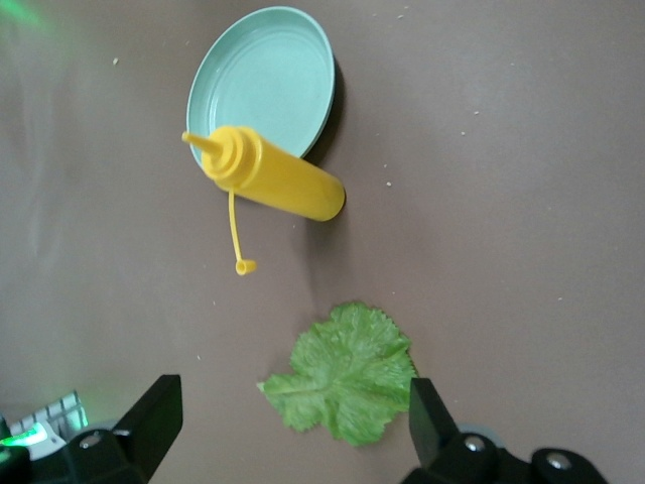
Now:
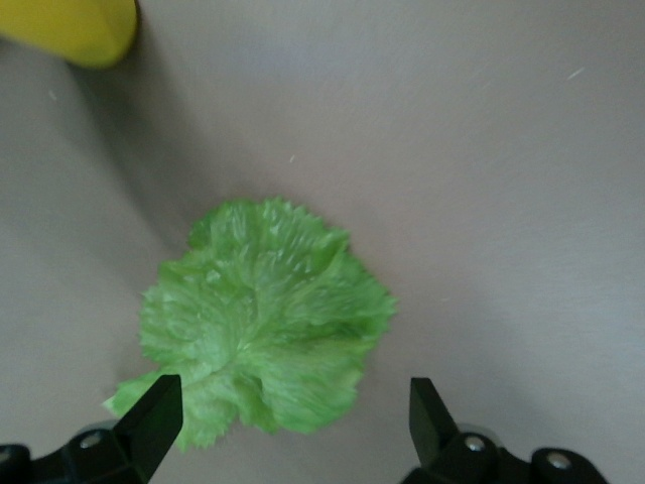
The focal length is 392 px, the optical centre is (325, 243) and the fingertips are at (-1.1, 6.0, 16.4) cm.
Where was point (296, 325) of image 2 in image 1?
[367, 381]
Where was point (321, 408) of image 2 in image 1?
[364, 431]
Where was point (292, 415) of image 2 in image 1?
[348, 430]
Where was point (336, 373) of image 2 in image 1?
[378, 414]
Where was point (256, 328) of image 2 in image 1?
[346, 375]
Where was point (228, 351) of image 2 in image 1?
[328, 380]
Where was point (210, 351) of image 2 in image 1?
[319, 376]
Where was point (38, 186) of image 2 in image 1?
[270, 262]
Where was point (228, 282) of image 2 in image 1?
[341, 344]
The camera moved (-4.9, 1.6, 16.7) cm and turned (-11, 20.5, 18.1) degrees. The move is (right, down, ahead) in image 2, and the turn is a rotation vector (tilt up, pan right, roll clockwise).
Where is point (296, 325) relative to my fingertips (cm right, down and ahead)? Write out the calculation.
In image 1: (367, 381)
Lens distortion: small
With the camera's turn undone = (367, 381) rotated by (11, -20.5, -18.1) degrees = (256, 305)
Shift in x = 256 - 296 = -40 px
Pixels from centre = 256 - 325 = -69 px
Depth = (focal length * move right - pixels from centre * move ahead) / shift = (392 * (-4.9) - (-69) * 16.7) / (-40) = (-1920.8 - (-1152.3)) / (-40) = -768.5 / (-40) = 19.2 cm
Right of the camera = (x - centre x) * depth / focal length = (296 - 325) * 19.2 / 392 = -1.4 cm
Down from the camera = (y - centre y) * depth / focal length = (325 - 243) * 19.2 / 392 = 4.0 cm
From the fingertips = (right, down, depth) - fingertips = (-1.4, 4.0, 19.2) - (-1.1, 6.0, 16.4) = (-0.3, -2.0, 2.8) cm
Is that point where the fingertips would close? no
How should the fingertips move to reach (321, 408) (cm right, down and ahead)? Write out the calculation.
In image 1: (364, 431)
Lens distortion: small
With the camera's turn undone = (364, 431) rotated by (11, -20.5, -18.1) degrees = (268, 348)
Shift in y = 348 - 408 = -60 px
Pixels from centre = 348 - 243 = 105 px
Depth = (focal length * move down - pixels from centre * move ahead) / shift = (392 * 1.6 - 105 * 16.7) / (-60) = (627.2 - 1753.5) / (-60) = -1126.3 / (-60) = 18.8 cm
Right of the camera = (x - centre x) * depth / focal length = (321 - 325) * 18.8 / 392 = -0.2 cm
Down from the camera = (y - centre y) * depth / focal length = (408 - 243) * 18.8 / 392 = 7.9 cm
From the fingertips = (right, down, depth) - fingertips = (-0.2, 7.9, 18.8) - (-1.1, 6.0, 16.4) = (0.9, 1.9, 2.4) cm
Is that point where the fingertips would close? no
